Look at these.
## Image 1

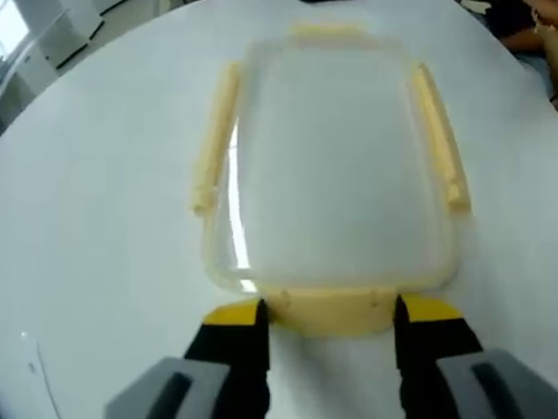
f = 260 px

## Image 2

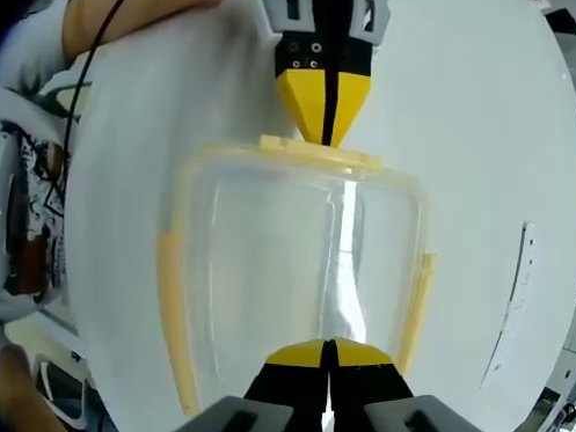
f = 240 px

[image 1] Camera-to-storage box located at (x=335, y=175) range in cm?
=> The photo places the storage box located at (x=335, y=175) at a depth of 14.5cm.
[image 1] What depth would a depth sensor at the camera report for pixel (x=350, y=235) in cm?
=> Pixel (x=350, y=235) has a depth from the camera of 13.2cm.
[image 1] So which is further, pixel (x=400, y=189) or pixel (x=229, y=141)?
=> Between pixel (x=400, y=189) and pixel (x=229, y=141), the more distant from the lens is pixel (x=229, y=141).
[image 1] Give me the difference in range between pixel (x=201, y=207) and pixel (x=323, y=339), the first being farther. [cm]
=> How much farther pixel (x=201, y=207) is than pixel (x=323, y=339) from the camera: 3.7cm.
